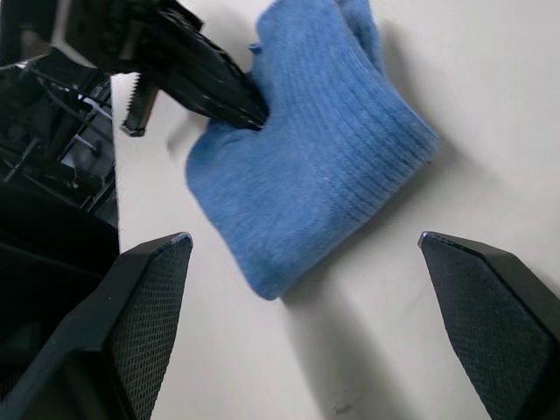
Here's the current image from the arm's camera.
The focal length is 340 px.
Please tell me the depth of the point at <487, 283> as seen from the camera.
7.1 cm
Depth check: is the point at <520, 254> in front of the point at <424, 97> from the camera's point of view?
yep
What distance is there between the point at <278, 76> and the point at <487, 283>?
11.2 cm
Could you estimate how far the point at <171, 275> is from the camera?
8.6 cm
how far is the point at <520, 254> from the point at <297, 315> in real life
7.0 cm
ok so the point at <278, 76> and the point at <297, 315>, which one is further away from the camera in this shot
the point at <278, 76>
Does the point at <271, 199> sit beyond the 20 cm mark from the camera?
nope
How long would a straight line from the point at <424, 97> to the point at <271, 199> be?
6.5 cm
